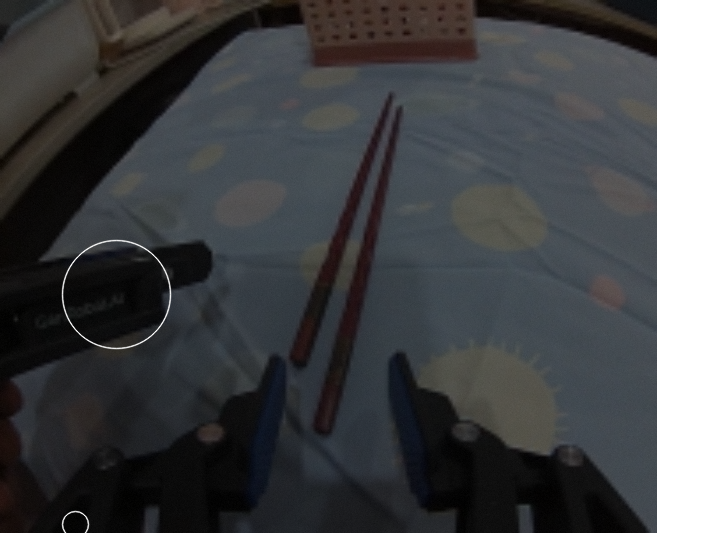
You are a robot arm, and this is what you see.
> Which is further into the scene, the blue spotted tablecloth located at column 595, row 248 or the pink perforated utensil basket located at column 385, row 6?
The pink perforated utensil basket.
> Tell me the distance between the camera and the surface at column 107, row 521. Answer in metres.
0.044 metres.
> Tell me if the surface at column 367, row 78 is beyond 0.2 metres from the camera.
Yes.
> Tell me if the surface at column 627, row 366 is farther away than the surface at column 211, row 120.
No.
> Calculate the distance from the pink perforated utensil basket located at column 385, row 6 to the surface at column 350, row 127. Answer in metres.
0.163 metres.
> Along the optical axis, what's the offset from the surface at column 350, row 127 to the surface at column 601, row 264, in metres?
-0.116 metres.
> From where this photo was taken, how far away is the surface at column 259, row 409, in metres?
0.087 metres.
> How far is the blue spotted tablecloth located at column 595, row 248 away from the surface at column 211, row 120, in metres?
0.344 metres.
